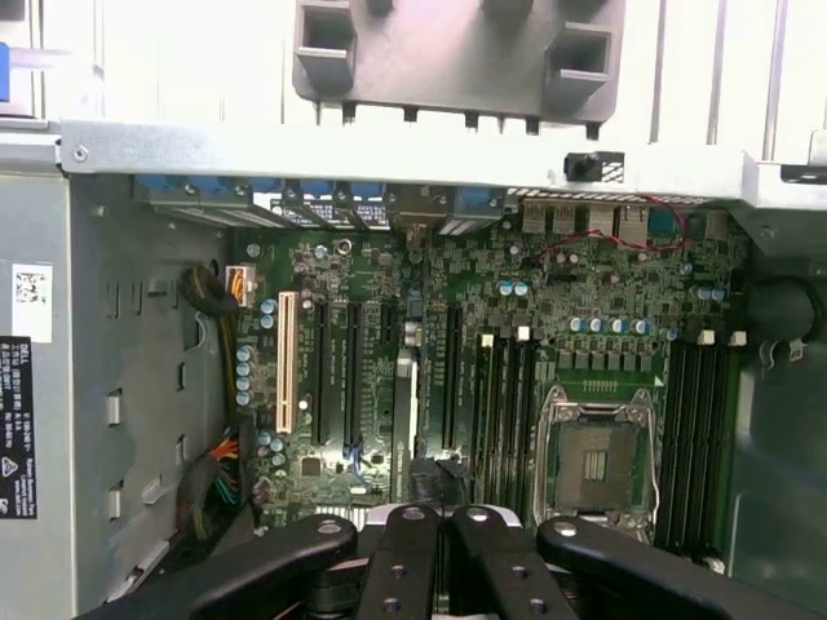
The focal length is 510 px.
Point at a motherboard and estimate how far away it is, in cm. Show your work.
Pixel: (504, 349)
Opposite edges: (237, 358), (728, 374)
Size in the image = sqrt((728 - 237)^2 + (374 - 358)^2) = 491 px
Real size: about 30.8 cm
Distance from the camera = focal length * real size / size in the image = 510 * 30.8 / 491 = 32.0 cm
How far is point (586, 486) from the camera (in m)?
0.327
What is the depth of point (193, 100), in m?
0.323
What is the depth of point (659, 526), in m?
0.328
